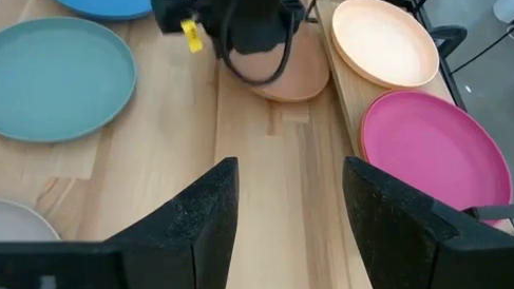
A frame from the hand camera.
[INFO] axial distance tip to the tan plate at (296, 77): 422 millimetres
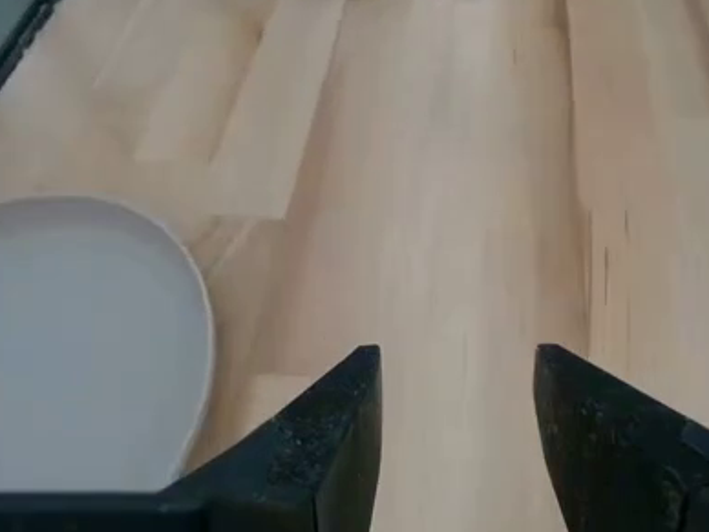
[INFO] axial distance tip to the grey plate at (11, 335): 129 millimetres
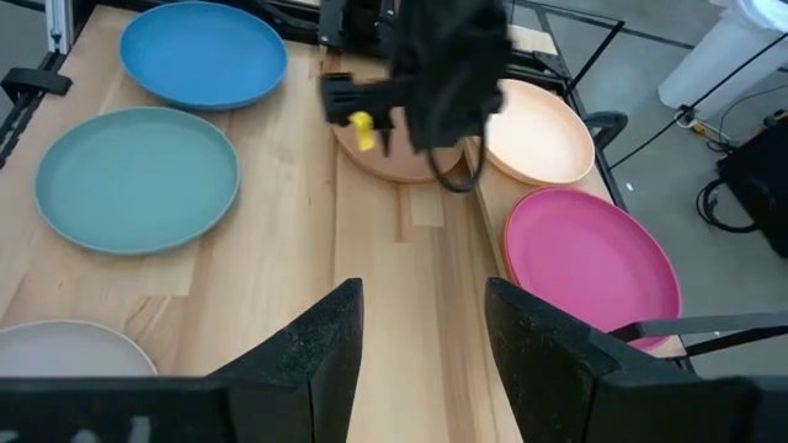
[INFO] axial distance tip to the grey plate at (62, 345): 174 millimetres
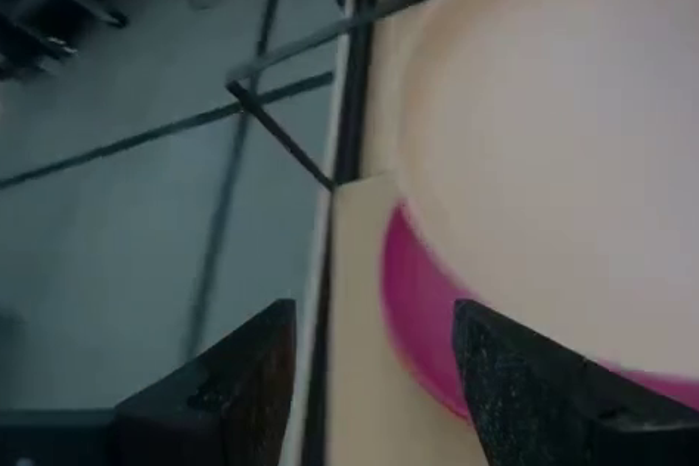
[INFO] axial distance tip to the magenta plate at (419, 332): 158 millimetres
